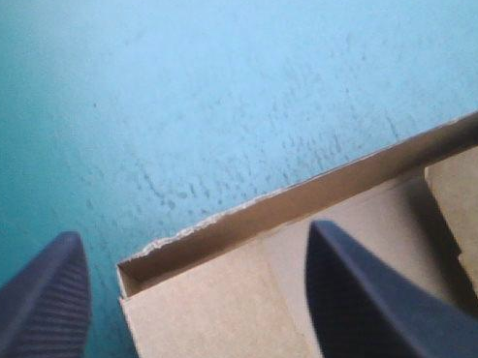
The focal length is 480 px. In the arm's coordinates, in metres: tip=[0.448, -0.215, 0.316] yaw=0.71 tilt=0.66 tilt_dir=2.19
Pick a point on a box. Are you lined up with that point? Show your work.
Box: at (177, 292)
Going straight down, the gripper lands at: (171, 276)
Error right in the image ≈ 0.001 m
Error up in the image ≈ -0.008 m
Image right, in the arm's axes = (cos(yaw), sin(yaw)) = (cos(0.71), sin(0.71)) = (0.758, 0.652)
Image up, in the arm's axes = (-sin(yaw), cos(yaw)) = (-0.652, 0.758)
Move = error right * image right + error up * image up = 0.001 * (0.758, 0.652) + (-0.008) * (-0.652, 0.758) = (0.006, -0.005) m
New position = tip + move = (0.448, -0.215) + (0.006, -0.005) = (0.454, -0.220) m
Length of the move = sqrt(0.006^2 + (-0.005)^2) = 0.008 m
Lined up (within 0.02 m)? 0.008 < 0.02, so yes
